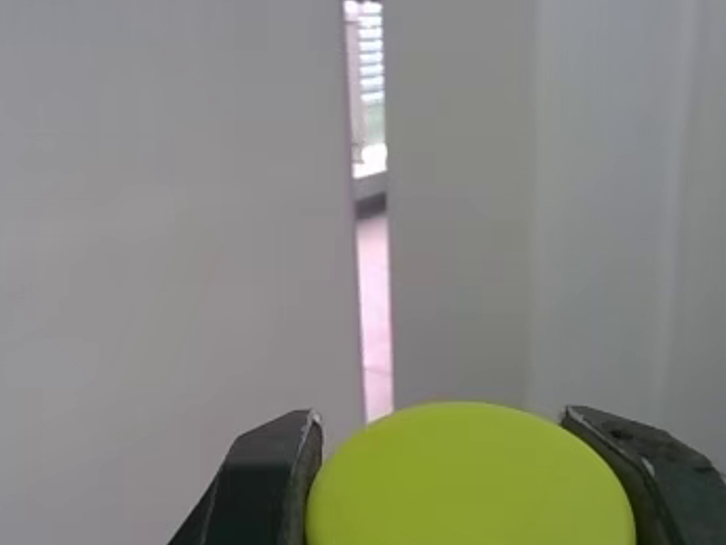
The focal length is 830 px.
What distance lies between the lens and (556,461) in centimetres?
7.9

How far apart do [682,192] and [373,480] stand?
86.3 cm

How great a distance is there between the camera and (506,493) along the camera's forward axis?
0.07 meters

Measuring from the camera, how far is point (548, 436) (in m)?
0.08

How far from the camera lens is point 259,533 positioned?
6.8 centimetres

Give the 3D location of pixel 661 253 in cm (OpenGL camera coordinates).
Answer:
(31.8, 1.9, -88.7)

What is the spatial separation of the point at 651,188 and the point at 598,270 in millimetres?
102

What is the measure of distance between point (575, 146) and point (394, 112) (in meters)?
0.21

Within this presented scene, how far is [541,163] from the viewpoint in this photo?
905 millimetres

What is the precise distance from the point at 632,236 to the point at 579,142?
0.12 m

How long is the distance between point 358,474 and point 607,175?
0.86m

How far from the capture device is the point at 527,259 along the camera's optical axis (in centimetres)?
93.4

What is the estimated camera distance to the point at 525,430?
83 mm

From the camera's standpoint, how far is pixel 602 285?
0.92 metres

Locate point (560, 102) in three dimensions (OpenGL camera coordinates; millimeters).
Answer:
(206, 175, -885)

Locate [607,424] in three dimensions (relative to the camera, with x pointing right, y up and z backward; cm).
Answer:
(2.5, -1.6, -8.5)

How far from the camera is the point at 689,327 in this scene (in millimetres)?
895

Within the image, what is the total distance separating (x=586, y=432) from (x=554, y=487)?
0.041 feet
